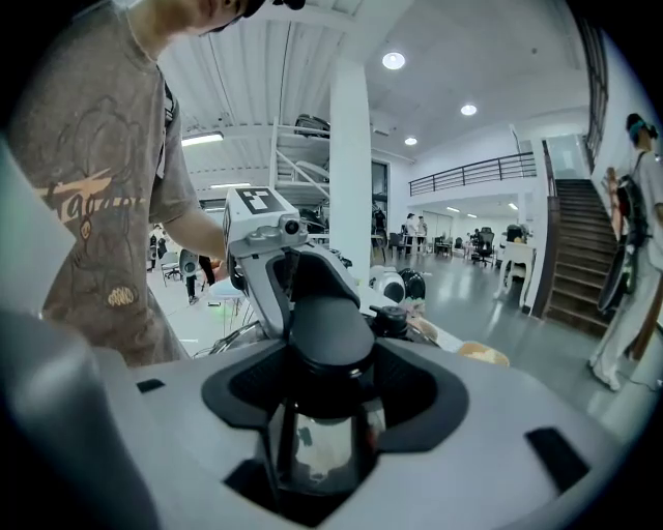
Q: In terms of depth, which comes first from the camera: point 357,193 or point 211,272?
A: point 357,193
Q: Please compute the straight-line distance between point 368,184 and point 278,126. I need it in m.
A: ~0.858 m
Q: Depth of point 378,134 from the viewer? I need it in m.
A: ~4.909 m
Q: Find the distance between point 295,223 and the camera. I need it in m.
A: ~0.183 m
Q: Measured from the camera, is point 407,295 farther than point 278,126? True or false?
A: true
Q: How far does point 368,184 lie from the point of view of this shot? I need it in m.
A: ~1.024 m
